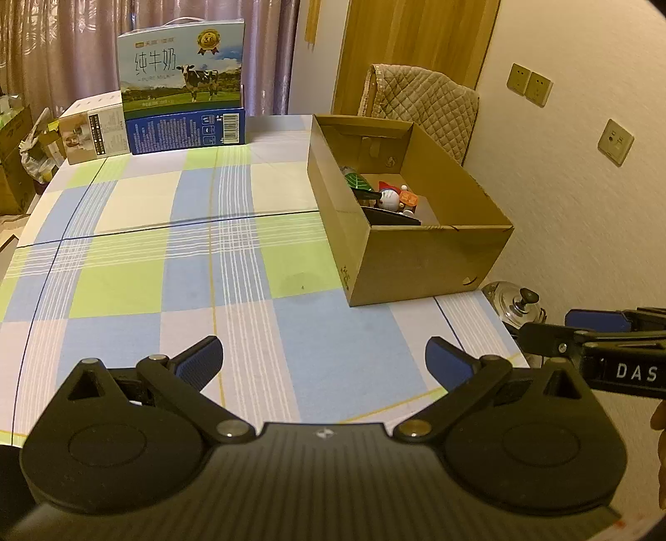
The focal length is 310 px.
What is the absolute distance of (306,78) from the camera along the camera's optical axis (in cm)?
111.7

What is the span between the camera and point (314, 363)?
33.0cm

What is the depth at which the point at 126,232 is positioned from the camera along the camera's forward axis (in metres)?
0.435

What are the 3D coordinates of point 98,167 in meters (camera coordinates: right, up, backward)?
(-0.514, 0.218, -0.542)

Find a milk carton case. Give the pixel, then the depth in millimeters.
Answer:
[183, 70], 495 millimeters

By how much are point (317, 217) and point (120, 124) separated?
50.0cm

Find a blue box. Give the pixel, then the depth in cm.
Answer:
(187,129), 59.1 cm

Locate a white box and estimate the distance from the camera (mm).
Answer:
(92, 133), 513 mm

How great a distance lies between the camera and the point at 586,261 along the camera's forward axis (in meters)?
0.584

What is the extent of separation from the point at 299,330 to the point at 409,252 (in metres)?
0.154

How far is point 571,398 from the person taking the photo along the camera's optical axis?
63mm

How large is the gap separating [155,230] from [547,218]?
927 mm

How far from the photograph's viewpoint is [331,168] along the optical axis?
40.7 centimetres

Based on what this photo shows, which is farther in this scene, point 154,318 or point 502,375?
point 154,318

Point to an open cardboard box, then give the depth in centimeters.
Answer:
(433, 258), 35.2 centimeters

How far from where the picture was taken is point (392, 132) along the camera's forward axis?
563 millimetres

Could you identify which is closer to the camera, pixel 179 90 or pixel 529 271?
pixel 179 90

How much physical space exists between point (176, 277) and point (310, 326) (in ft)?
0.634

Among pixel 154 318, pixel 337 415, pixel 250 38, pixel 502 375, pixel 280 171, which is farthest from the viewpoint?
pixel 250 38

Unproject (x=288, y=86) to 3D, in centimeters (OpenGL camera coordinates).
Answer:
(-19.4, 93.2, -143.9)

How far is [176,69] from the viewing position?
1.599 ft
